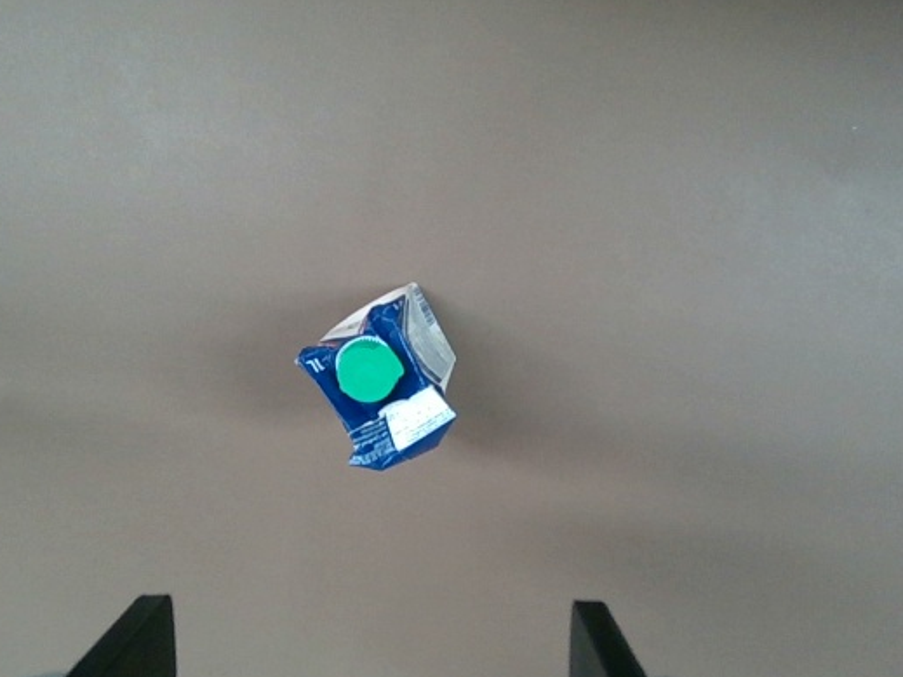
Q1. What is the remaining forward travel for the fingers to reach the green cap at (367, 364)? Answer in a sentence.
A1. The forward offset of the green cap at (367, 364) from the gripper's fingertips along the approach axis is 0.186 m.

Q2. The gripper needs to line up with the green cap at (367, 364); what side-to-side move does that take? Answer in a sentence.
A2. The lateral move that lines the hand up with the green cap at (367, 364) is 0.016 m to the left.

